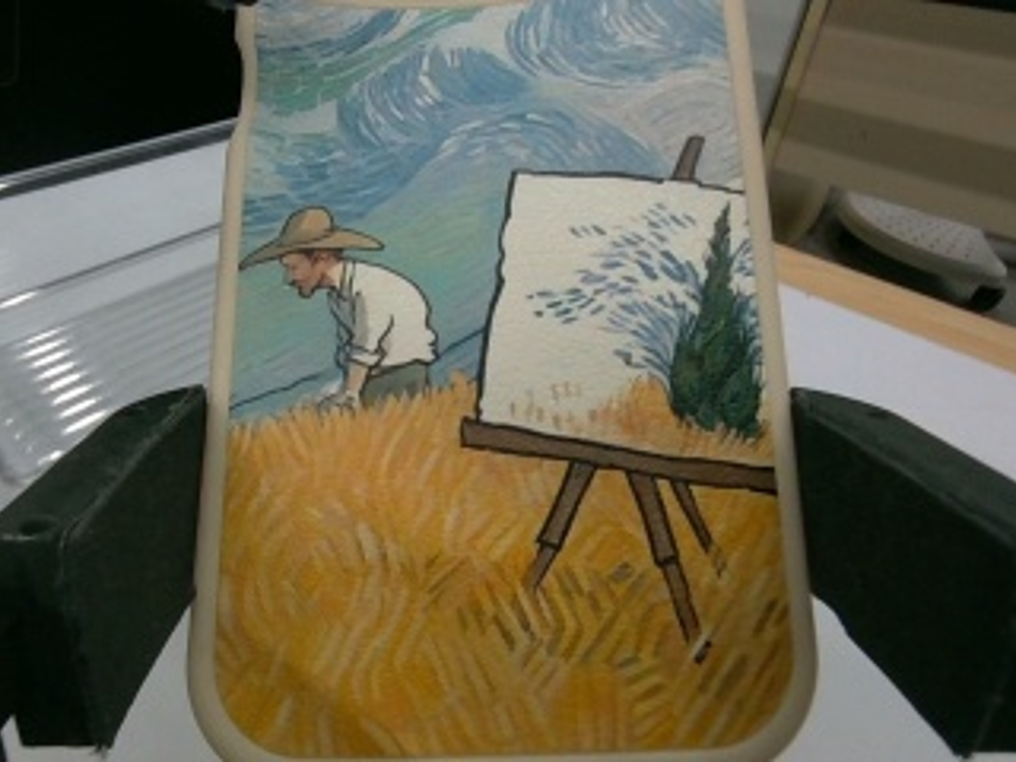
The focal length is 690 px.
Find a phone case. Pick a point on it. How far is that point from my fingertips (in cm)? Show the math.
Where the fingertips would meet: at (484, 433), depth: about 11.2 cm
Phone case: at (503, 563), depth: about 8.1 cm
Forward = object depth - fingertip depth = 8.1 - 11.2 = -3.1 cm
Right of the fingertips: about 0.0 cm
Down from the fingertips: about 1.3 cm
Straight-line distance = sqrt(forward^2 + right^2 + down^2) = sqrt((-3.1)^2 + 0.0^2 + 1.3^2) = 3.4 cm
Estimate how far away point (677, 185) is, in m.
0.088
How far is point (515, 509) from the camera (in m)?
0.081
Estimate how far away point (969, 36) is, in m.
1.061
